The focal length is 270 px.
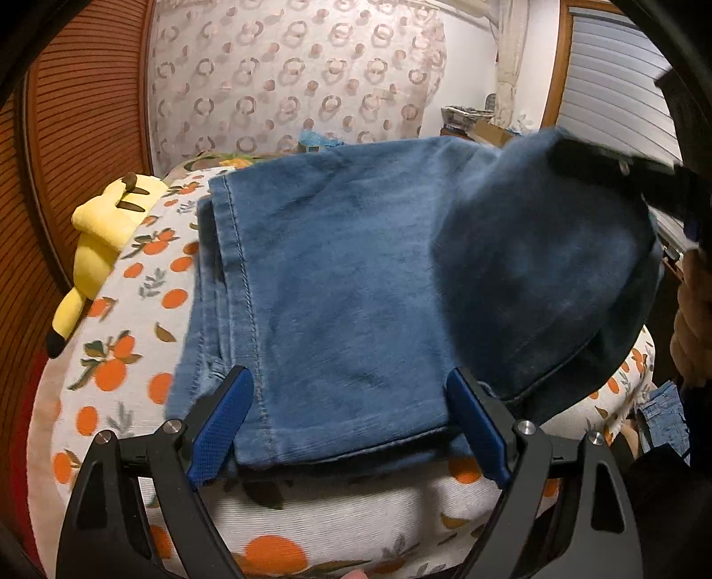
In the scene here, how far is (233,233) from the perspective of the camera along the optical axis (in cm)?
14.9

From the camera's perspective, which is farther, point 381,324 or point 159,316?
point 159,316

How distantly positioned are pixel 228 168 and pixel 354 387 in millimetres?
392

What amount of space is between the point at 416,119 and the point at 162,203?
2154 mm

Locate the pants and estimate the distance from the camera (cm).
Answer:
[338, 285], 13.9 cm

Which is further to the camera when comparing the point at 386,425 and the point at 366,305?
the point at 366,305

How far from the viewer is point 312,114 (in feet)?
5.502

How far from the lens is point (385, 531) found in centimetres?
8.6

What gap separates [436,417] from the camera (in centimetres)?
9.8

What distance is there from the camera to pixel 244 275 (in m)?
0.141

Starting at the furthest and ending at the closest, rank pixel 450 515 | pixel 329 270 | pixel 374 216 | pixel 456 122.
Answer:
1. pixel 456 122
2. pixel 374 216
3. pixel 329 270
4. pixel 450 515

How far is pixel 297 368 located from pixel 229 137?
2109mm

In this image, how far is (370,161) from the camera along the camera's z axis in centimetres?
18.8

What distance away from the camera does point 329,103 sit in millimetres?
1643

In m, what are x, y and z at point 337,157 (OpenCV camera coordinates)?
(-0.008, -0.104, 0.184)

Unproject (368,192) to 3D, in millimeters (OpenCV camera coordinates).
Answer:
(13, -72, 177)

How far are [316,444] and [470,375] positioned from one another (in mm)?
63

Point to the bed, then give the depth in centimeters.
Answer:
[133, 339], 13.5 centimeters

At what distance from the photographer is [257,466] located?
0.273 ft
